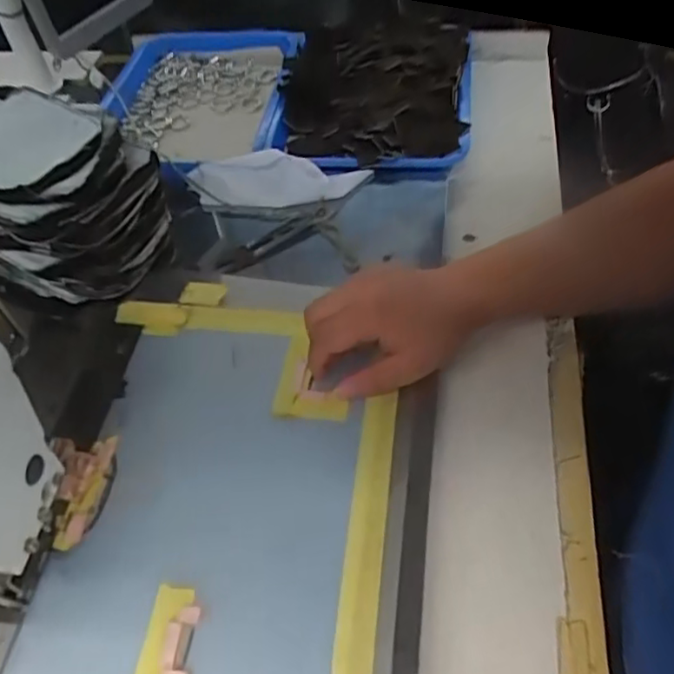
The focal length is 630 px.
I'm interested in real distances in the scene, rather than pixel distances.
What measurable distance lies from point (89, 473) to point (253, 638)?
16.2 cm

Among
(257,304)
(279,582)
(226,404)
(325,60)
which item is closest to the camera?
(279,582)

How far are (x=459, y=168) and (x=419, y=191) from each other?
0.174 feet

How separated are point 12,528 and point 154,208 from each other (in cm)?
31.9

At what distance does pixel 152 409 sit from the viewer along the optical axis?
497mm

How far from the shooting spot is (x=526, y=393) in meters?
0.512

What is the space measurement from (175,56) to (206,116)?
105 millimetres

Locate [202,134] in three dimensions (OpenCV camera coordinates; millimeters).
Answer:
(-167, -253, 784)

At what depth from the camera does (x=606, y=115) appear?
2.551 ft

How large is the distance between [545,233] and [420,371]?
145 millimetres

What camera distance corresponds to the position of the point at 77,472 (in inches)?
17.50

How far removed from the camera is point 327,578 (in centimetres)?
42.3

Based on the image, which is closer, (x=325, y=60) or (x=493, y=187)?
(x=493, y=187)

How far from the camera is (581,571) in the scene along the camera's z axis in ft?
1.371

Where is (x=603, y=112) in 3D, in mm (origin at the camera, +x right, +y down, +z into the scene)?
(328, -276, 774)

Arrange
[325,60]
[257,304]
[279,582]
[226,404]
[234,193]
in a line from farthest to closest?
[325,60], [234,193], [257,304], [226,404], [279,582]

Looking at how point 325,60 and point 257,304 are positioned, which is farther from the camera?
point 325,60

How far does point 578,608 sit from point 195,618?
0.245 m

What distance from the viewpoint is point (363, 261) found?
58.2 centimetres

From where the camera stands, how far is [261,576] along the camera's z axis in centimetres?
42.2

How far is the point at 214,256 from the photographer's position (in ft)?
1.988

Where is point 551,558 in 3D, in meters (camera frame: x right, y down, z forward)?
(0.145, 0.150, 0.425)
